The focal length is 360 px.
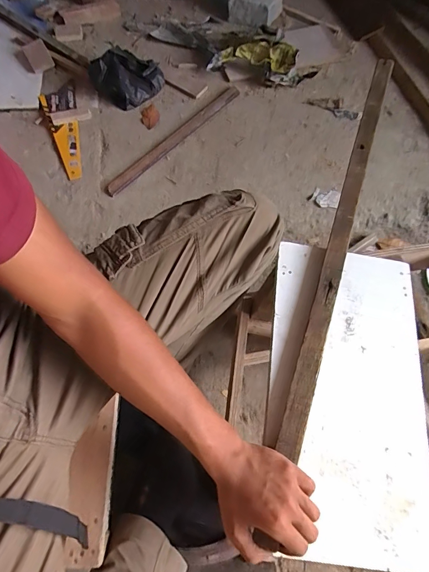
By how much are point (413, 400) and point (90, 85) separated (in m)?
1.101

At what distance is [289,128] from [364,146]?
380mm

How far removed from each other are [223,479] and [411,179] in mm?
940

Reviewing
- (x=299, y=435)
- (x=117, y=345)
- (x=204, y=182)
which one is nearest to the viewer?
(x=117, y=345)

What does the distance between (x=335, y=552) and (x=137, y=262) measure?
424 millimetres

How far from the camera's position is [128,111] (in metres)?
1.011

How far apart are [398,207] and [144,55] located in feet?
2.787

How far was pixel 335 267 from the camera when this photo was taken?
563 mm

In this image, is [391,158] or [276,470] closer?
[276,470]

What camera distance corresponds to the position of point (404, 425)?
1.637ft

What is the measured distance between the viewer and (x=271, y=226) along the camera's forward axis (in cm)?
51.6

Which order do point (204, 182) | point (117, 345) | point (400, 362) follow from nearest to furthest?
1. point (117, 345)
2. point (400, 362)
3. point (204, 182)

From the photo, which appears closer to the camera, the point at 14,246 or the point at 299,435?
the point at 14,246

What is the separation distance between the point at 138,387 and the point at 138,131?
2.704 feet

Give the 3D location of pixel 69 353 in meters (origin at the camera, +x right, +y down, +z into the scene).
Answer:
(-0.177, 0.083, 0.443)

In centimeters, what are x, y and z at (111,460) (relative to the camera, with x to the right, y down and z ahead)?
(-14.4, 24.3, 50.4)

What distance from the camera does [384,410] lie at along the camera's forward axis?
1.657 ft

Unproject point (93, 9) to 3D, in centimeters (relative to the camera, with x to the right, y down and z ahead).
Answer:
(-38.5, -88.3, 116.0)

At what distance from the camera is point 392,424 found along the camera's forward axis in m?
0.498

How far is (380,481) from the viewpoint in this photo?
466 millimetres

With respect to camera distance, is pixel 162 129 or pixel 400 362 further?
pixel 162 129

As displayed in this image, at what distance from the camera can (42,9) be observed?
117.0cm

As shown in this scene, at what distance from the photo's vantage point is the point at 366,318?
1.815 feet
